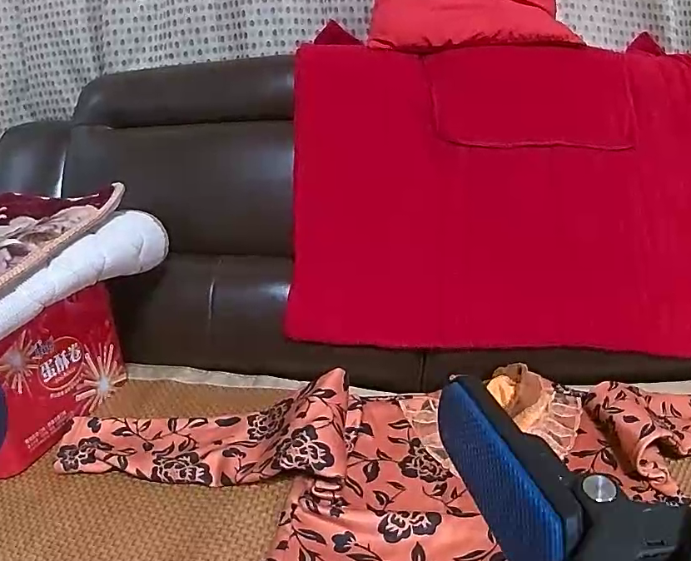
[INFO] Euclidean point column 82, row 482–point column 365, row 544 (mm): 345
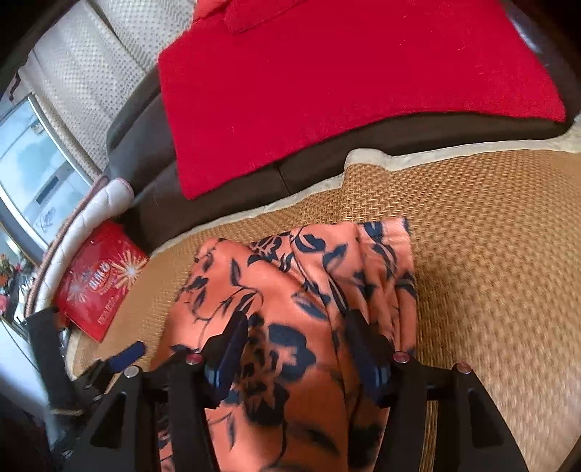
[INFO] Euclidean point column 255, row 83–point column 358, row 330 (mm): 439
